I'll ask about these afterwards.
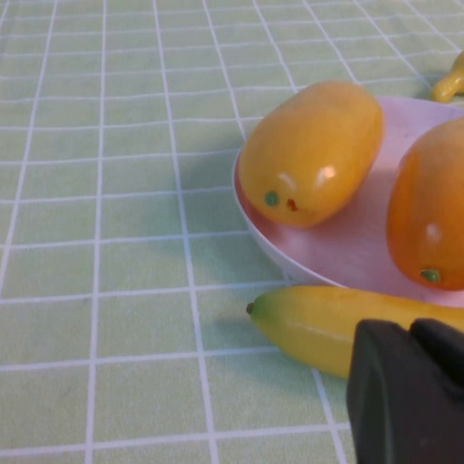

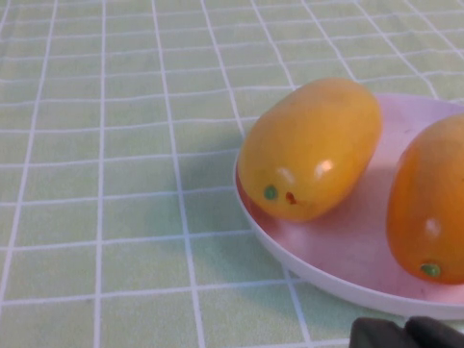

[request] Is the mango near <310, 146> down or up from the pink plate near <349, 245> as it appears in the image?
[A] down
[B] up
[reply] [B]
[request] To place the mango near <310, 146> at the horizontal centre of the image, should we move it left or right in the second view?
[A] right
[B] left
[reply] [B]
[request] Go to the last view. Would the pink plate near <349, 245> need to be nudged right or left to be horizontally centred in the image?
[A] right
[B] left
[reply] [B]
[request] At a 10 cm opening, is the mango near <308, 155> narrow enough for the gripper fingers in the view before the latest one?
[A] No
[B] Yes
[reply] [B]
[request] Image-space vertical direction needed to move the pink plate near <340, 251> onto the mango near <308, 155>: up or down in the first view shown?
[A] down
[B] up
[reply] [B]
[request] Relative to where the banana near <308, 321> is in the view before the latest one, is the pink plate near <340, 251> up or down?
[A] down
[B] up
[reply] [B]
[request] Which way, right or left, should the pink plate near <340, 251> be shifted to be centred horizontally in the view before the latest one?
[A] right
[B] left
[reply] [B]
